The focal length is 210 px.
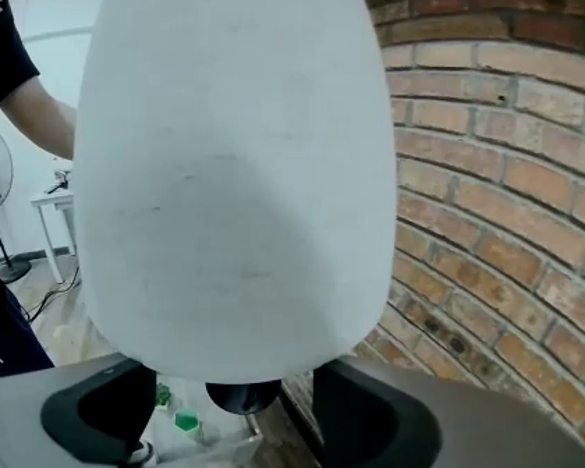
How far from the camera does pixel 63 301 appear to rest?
3.061 feet

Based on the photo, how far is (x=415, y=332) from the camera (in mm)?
415

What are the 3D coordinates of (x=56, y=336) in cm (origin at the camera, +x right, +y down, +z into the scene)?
(-141.4, 63.7, 69.2)

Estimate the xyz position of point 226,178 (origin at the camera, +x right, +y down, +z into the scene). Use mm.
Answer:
(-18, -16, 57)

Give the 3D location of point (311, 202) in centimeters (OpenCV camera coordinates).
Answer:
(0.6, -1.0, 6.7)

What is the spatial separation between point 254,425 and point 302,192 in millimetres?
653

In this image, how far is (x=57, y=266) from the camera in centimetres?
104.9

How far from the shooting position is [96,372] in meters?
0.048

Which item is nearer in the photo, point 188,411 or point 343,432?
point 343,432

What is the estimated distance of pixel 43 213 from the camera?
115.8cm

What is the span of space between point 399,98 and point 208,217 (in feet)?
1.651

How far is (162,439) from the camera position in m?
0.354

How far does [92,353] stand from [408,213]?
1533mm

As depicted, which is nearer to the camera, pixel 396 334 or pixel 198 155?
pixel 198 155

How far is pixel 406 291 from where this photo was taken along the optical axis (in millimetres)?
436

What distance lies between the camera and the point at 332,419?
8.0 centimetres

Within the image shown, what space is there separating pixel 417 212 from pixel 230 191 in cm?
44.1

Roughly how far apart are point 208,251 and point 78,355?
4.764ft

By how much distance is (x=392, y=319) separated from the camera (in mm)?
460

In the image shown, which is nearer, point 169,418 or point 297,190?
point 297,190

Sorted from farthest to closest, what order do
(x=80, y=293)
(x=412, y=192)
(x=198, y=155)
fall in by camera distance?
(x=80, y=293) → (x=412, y=192) → (x=198, y=155)

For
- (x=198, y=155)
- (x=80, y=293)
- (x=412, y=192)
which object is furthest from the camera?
(x=80, y=293)

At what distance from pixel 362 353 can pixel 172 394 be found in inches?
23.16
